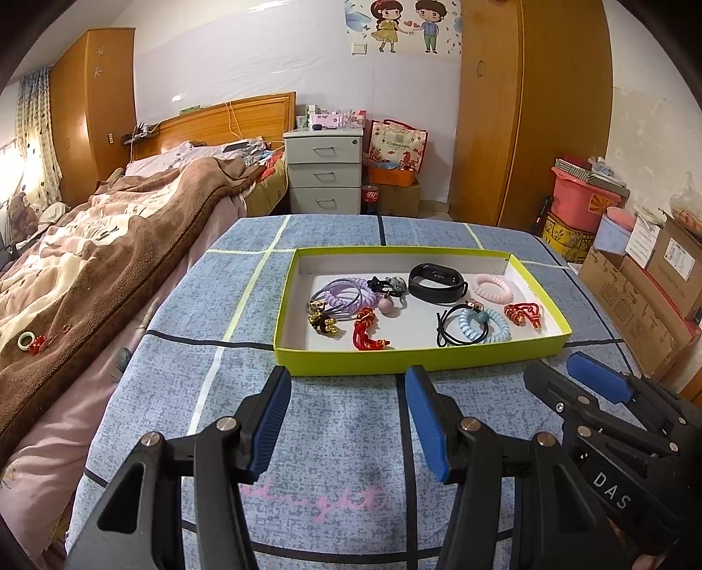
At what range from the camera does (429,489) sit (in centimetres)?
13.6

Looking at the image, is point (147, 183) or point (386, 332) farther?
point (147, 183)

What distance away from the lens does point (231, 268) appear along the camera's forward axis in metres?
0.32

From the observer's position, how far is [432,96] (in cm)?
128.9

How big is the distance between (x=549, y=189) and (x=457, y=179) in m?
0.72

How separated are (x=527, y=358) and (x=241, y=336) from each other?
27.0 centimetres

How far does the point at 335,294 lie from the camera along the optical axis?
0.28 metres

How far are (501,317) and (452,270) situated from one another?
0.257ft

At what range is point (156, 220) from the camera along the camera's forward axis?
61.9cm

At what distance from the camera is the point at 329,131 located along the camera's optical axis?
1.14 metres

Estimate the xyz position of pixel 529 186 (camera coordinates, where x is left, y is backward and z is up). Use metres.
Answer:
(-0.764, -0.864, 0.484)

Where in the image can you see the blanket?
(109, 262)

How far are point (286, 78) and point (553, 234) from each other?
176.6cm

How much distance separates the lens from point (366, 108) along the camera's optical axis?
1.39 metres

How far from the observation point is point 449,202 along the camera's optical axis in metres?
1.70

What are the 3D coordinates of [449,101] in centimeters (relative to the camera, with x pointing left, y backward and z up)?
(-66.4, -129.0, 129.3)

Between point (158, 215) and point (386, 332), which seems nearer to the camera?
point (386, 332)

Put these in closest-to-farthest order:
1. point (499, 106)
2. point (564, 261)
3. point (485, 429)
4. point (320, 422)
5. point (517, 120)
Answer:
point (485, 429) → point (320, 422) → point (564, 261) → point (517, 120) → point (499, 106)
